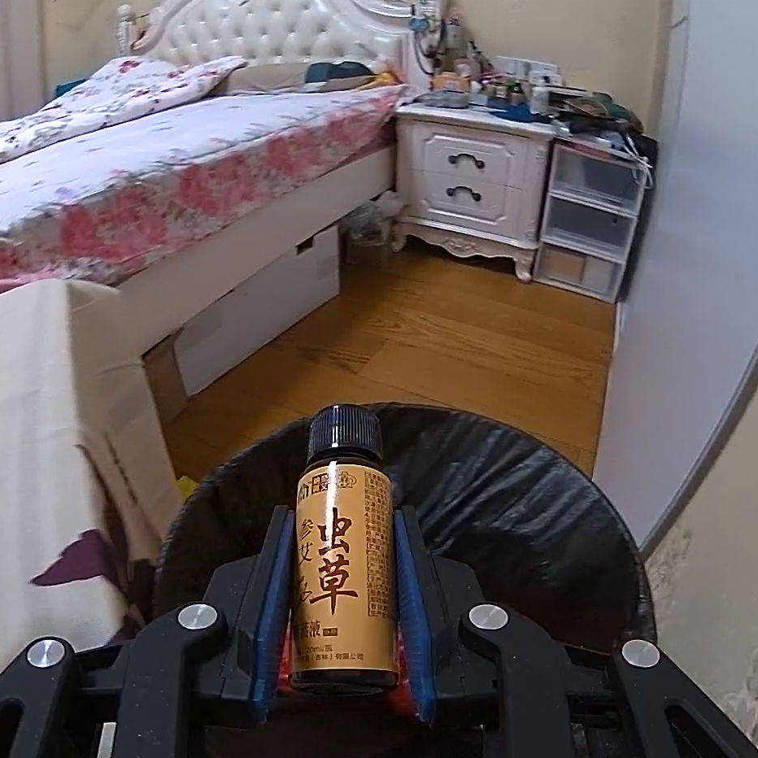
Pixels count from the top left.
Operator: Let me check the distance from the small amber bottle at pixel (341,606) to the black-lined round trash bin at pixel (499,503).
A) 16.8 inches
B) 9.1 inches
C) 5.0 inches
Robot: B
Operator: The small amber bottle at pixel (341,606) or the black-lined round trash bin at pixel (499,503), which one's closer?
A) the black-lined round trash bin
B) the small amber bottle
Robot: B
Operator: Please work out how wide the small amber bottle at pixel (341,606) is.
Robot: 0.8 inches
